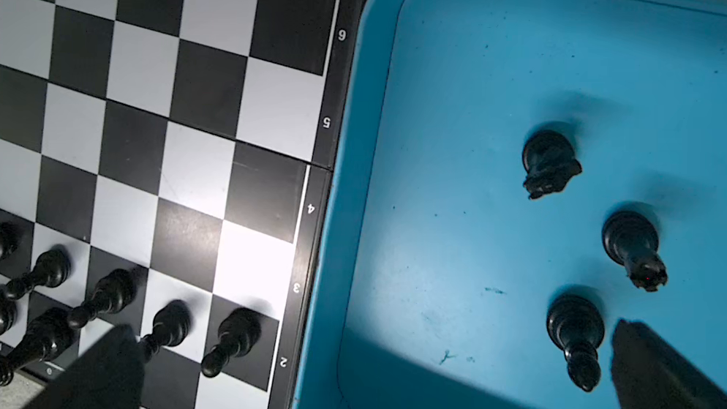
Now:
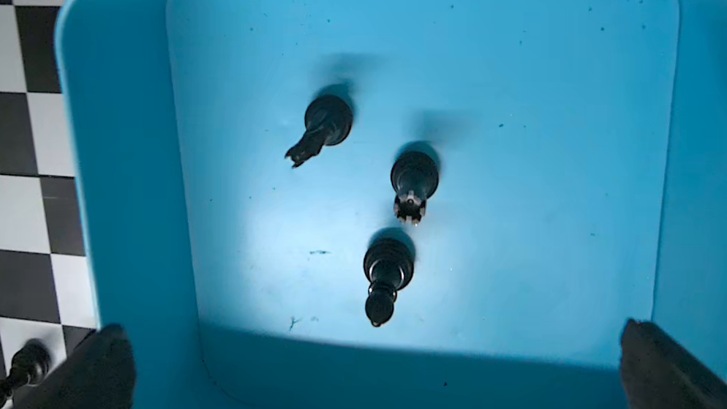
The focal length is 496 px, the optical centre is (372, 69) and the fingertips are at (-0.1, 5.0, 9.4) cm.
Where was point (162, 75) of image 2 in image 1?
[386, 72]
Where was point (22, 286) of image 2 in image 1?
[184, 244]
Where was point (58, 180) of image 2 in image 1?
[255, 149]
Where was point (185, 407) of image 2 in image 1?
out of view
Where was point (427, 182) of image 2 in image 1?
[654, 250]
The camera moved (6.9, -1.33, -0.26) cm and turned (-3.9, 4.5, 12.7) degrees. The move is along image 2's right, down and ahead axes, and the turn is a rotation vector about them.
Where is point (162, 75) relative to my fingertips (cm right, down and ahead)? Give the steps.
In image 1: (386, 72)
Lens distortion: small
With the camera's turn undone = (386, 72) rotated by (3.9, -4.5, -12.7) degrees = (344, 40)
Shift in x = 344 - 162 = 182 px
Pixels from centre = 344 - 372 = -28 px
Depth = (focal length * move right - pixels from centre * move ahead) / shift = (496 * 6.9 - (-28) * (-0.26)) / 182 = (3422.4 - 7.28) / 182 = 3415.12 / 182 = 18.8 cm
Right of the camera = (x - centre x) * depth / focal length = (162 - 372) * 18.8 / 496 = -8.0 cm
Down from the camera = (y - centre y) * depth / focal length = (75 - 69) * 18.8 / 496 = 0.2 cm
Offset = (right, down, depth) - fingertips = (-8.0, 0.2, 18.8) - (-0.1, 5.0, 9.4) = (-7.9, -4.8, 9.4) cm
Between the fingers? no
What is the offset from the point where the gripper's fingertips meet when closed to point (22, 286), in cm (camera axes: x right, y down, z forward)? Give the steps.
In image 1: (184, 244)
Lens distortion: small
With the camera's turn undone = (184, 244) rotated by (3.9, -4.5, -12.7) degrees = (184, 253)
Shift in x = 184 - 22 = 162 px
Pixels from centre = 184 - 372 = -188 px
Depth = (focal length * move right - pixels from centre * move ahead) / shift = (496 * 6.9 - (-188) * (-0.26)) / 162 = (3422.4 - 48.88) / 162 = 3373.52 / 162 = 20.8 cm
Right of the camera ~ -14.8 cm
Down from the camera ~ 8.6 cm
Offset = (right, down, depth) - fingertips = (-14.8, 8.6, 20.8) - (-0.1, 5.0, 9.4) = (-14.7, 3.6, 11.4) cm
Between the fingers? no
